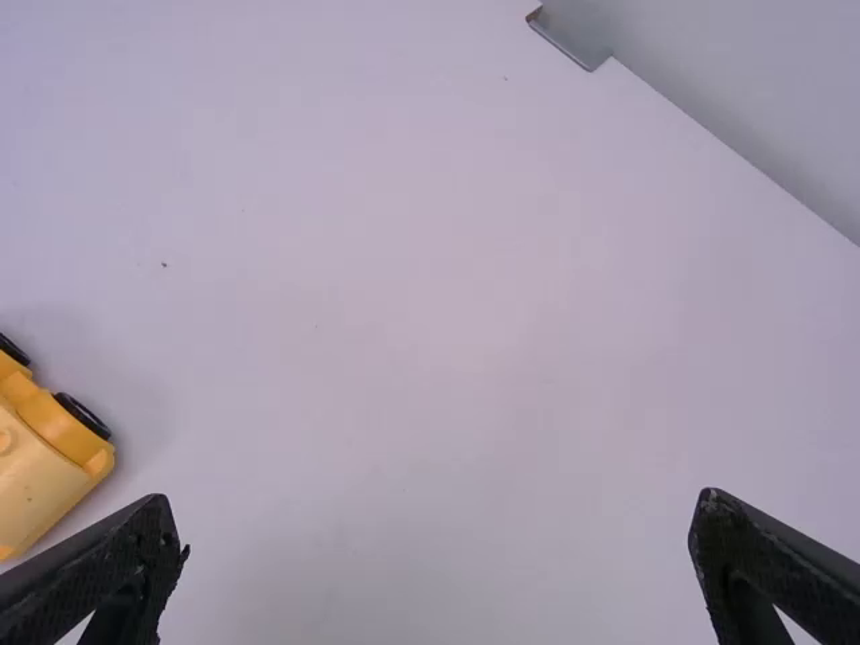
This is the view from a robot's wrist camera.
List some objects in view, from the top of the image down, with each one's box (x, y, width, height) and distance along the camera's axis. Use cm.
1. gray metal bracket: [525, 3, 88, 70]; 39.9 cm
2. yellow toy vehicle: [0, 335, 114, 225]; 18.8 cm

